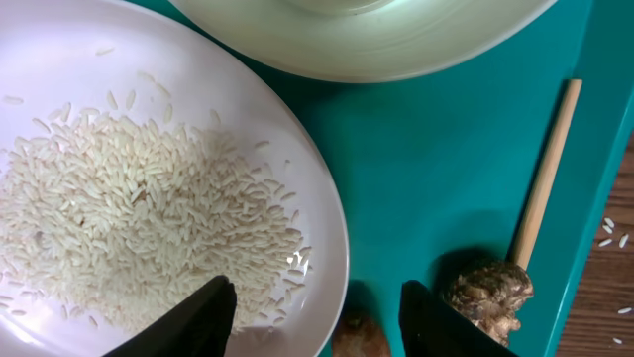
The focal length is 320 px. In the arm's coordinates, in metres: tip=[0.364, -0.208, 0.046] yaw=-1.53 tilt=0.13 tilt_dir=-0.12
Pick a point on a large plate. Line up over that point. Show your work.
Large plate: pixel (57, 31)
Going straight down, the gripper lands at: (313, 226)
Gap right in the picture ≈ -0.083 m
Gap up in the picture ≈ 0.073 m
Picture right, in the arm's axes = (cos(yaw), sin(yaw)) = (cos(-1.53), sin(-1.53)) = (0.041, -0.999)
Picture up, in the arm's axes = (-sin(yaw), cos(yaw)) = (0.999, 0.041)
Move = gap right * picture right + gap up * picture up = -0.083 * (0.041, -0.999) + 0.073 * (0.999, 0.041) = (0.070, 0.086) m
New position = tip + move = (0.364, -0.208) + (0.070, 0.086) = (0.434, -0.122) m
Length of the move = sqrt(0.070^2 + 0.086^2) = 0.111 m
Already lined up (within 0.02 m)? 0.111 >= 0.02, so no
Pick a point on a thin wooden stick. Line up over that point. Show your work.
Thin wooden stick: pixel (538, 199)
Going straight down, the gripper lands at: (313, 226)
Gap right in the picture ≈ 0.097 m
Gap up in the picture ≈ 0.011 m
Picture right, in the arm's axes = (cos(yaw), sin(yaw)) = (cos(-1.53), sin(-1.53)) = (0.041, -0.999)
Picture up, in the arm's axes = (-sin(yaw), cos(yaw)) = (0.999, 0.041)
Move = gap right * picture right + gap up * picture up = 0.097 * (0.041, -0.999) + 0.011 * (0.999, 0.041) = (0.015, -0.096) m
New position = tip + move = (0.364, -0.208) + (0.015, -0.096) = (0.379, -0.304) m
Length of the move = sqrt(0.015^2 + (-0.096)^2) = 0.097 m
Already lined up (within 0.02 m)? 0.097 >= 0.02, so no
